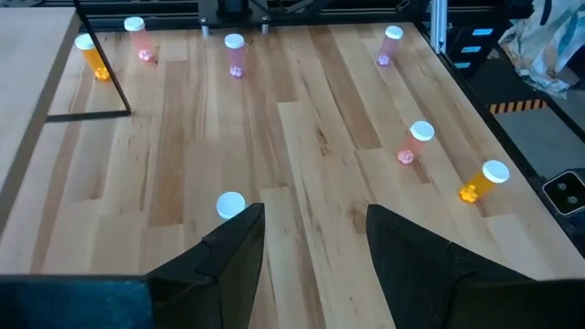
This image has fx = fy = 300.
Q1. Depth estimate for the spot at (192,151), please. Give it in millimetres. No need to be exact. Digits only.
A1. 383

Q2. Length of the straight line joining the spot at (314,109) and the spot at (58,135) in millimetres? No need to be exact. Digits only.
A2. 345

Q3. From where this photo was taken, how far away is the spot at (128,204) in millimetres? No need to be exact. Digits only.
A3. 335

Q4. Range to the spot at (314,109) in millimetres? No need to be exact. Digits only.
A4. 444

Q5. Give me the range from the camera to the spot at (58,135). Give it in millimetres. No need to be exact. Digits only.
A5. 378

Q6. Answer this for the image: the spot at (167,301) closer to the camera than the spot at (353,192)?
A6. Yes

